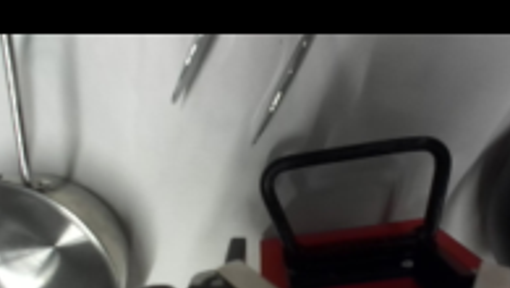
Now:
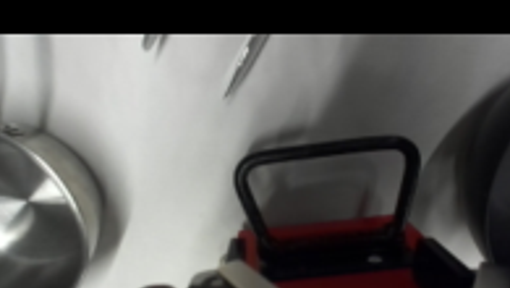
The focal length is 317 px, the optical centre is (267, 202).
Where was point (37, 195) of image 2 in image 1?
[63, 239]
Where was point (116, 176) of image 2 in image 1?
[142, 219]
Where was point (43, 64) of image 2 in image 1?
[69, 117]
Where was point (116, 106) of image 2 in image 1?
[141, 152]
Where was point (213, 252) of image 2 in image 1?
hidden
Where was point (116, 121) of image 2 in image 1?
[141, 167]
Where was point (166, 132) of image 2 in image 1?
[190, 174]
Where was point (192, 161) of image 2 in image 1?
[216, 200]
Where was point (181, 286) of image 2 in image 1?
out of view
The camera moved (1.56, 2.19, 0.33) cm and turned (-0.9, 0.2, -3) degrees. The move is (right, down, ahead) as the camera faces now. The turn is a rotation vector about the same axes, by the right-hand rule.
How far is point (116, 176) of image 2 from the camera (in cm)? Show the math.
In image 1: (142, 219)
Lens distortion: small
With the camera's turn undone = (142, 219) rotated by (0.9, -0.2, 3) degrees = (140, 207)
Disparity in y = 207 - 176 = 31 px
Pixels from centre = 207 - 202 = 5 px
Depth = (focal length * move down - pixels from centre * move ahead) / disparity = (317 * 2.19 - 5 * 0.33) / 31 = (694.23 - 1.65) / 31 = 692.58 / 31 = 22.3 cm
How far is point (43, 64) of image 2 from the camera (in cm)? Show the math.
In image 1: (69, 117)
Lens distortion: small
With the camera's turn undone = (69, 117) rotated by (0.9, -0.2, 3) degrees = (71, 101)
Disparity in y = 101 - 64 = 37 px
Pixels from centre = 101 - 202 = -101 px
Depth = (focal length * move down - pixels from centre * move ahead) / disparity = (317 * 2.19 - (-101) * 0.33) / 37 = (694.23 - (-33.33)) / 37 = 727.56 / 37 = 19.7 cm
